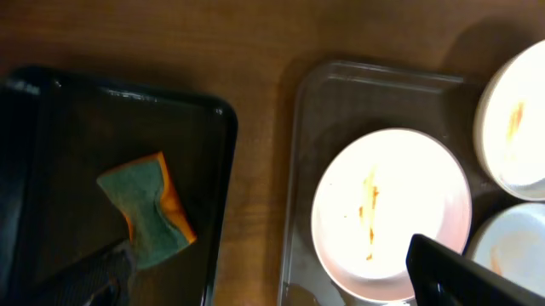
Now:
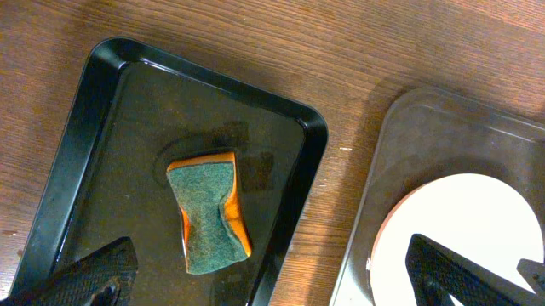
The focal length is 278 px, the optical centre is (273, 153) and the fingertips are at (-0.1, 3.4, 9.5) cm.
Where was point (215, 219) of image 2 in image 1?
[152, 214]
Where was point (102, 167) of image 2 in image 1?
[41, 190]
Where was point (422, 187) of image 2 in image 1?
[343, 151]
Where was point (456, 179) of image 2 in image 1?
[373, 138]
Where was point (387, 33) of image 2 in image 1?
[286, 19]
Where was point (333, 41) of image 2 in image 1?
[237, 35]
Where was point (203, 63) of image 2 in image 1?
[115, 77]
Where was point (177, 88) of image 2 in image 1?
[97, 104]
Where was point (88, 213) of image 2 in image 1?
[37, 235]
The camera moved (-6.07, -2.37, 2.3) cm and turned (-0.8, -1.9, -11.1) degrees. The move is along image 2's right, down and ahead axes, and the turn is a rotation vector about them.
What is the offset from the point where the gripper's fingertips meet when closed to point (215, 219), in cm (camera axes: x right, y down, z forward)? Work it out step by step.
Same point in image 1: (152, 214)
Lens distortion: small
Without the rotation = (152, 214) rotated by (0.8, 1.9, 11.1) degrees = (154, 186)
Shift in x = 154 - 215 = -61 px
Pixels from centre = 154 - 273 = -119 px
Depth = (focal length · move right - pixels from centre · move ahead) / shift = (278 · (-6.07) - (-119) · 2.3) / (-61) = (-1687.46 - (-273.7)) / (-61) = -1413.76 / (-61) = 23.2 cm
Right of the camera = (x - centre x) · depth / focal length = (215 - 273) · 23.2 / 278 = -4.8 cm
Down from the camera = (y - centre y) · depth / focal length = (219 - 153) · 23.2 / 278 = 5.5 cm
From the fingertips = (right, down, depth) - fingertips = (-4.8, 5.5, 23.2) - (-0.1, 3.4, 9.5) = (-4.7, 2.1, 13.7) cm
Would closing now pinch that exact spot? no
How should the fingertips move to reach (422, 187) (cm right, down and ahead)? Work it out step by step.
Same point in image 1: (343, 151)
Lens distortion: small
Without the rotation = (343, 151) rotated by (0.8, 1.9, 11.1) degrees = (352, 162)
Shift in x = 352 - 422 = -70 px
Pixels from centre = 352 - 273 = 79 px
Depth = (focal length · move right - pixels from centre · move ahead) / shift = (278 · (-6.07) - 79 · 2.3) / (-70) = (-1687.46 - 181.7) / (-70) = -1869.16 / (-70) = 26.7 cm
Right of the camera ≈ 14.5 cm
Down from the camera ≈ 3.3 cm
From the fingertips = (right, down, depth) - fingertips = (14.5, 3.3, 26.7) - (-0.1, 3.4, 9.5) = (14.6, -0.1, 17.2) cm
Would closing now pinch that exact spot? no
